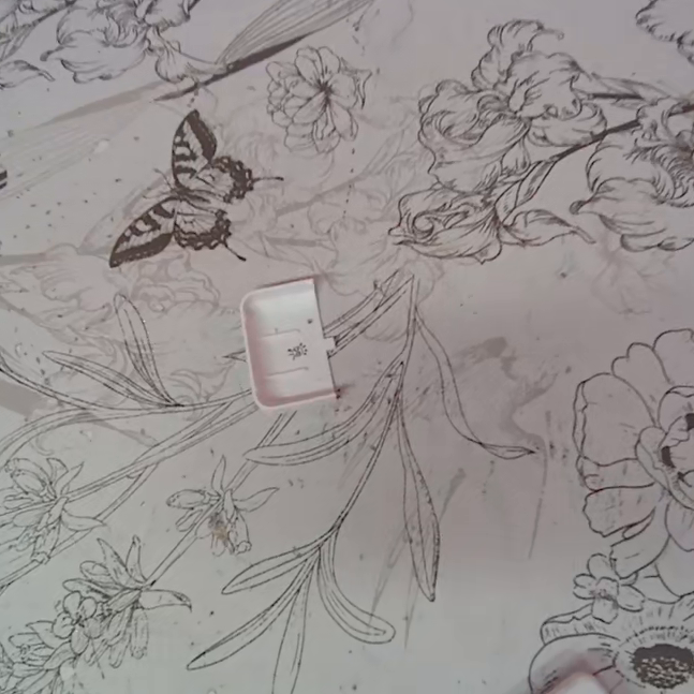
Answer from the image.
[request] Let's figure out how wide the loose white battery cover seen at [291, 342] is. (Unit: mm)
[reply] 36 millimetres
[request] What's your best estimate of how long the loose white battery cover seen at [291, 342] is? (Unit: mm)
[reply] 54 millimetres
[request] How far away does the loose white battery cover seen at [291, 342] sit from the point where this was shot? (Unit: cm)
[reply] 32.6 centimetres
